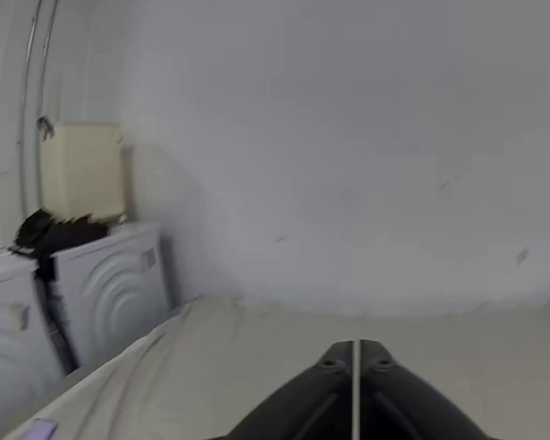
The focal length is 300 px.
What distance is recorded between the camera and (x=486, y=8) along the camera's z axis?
78.0 cm

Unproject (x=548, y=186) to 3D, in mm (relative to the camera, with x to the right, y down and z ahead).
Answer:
(1012, -123, 818)

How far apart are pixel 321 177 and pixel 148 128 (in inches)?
38.56

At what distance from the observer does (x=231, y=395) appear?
701 millimetres

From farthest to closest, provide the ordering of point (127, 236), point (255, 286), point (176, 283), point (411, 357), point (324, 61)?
point (176, 283) > point (255, 286) > point (127, 236) > point (324, 61) > point (411, 357)

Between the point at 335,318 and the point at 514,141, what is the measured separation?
0.950 metres

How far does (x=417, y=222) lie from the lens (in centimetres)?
105.5

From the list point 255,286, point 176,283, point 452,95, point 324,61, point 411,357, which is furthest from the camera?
point 176,283

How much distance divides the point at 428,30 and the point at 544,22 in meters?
0.512

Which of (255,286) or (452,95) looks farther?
(255,286)

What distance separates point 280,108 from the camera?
1195mm

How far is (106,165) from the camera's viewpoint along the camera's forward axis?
4.516ft

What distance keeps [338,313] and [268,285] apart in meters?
0.369

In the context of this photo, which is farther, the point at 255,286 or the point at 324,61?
the point at 255,286

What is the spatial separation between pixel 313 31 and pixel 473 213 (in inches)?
38.05

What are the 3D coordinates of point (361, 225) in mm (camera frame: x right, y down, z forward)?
(331, 21, 1146)

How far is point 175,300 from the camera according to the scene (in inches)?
64.28

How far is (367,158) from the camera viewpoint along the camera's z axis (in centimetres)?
109.1

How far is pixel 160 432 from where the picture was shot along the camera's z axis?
22.57 inches

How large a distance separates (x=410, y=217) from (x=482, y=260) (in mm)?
341

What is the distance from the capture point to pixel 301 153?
3.915 ft

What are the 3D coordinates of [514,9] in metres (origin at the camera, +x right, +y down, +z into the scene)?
(0.873, -0.842, 0.728)

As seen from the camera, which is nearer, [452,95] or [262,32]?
[452,95]
